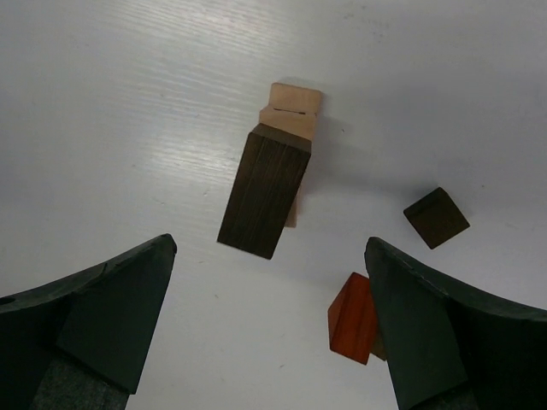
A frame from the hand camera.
Pushing the reddish block at x=352, y=318 to the wood block tower at x=273, y=171 moves it, in depth from the camera, closer
Seen from the camera, the offset of the dark cube at x=436, y=218 from the wood block tower at x=273, y=171 is 10.5 centimeters right, 2.4 centimeters down and 6.5 centimeters forward.
Vertical direction in the photo, the reddish block at x=352, y=318 to the wood block tower at x=273, y=171: up.
The horizontal direction the reddish block at x=352, y=318 must move in the image to reach the dark cube at x=436, y=218 is right.
